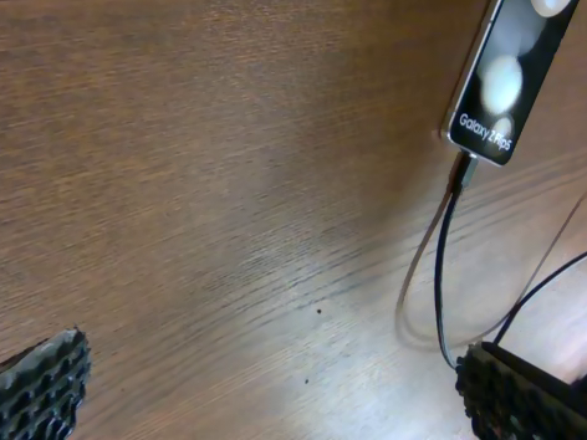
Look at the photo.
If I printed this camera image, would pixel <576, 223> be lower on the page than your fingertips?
No

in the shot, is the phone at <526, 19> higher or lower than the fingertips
Higher

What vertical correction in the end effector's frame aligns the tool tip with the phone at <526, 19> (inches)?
Up: 2.9 inches

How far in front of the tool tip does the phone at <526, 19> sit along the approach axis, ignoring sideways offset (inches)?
7.6 inches

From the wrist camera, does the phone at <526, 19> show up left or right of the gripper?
Right

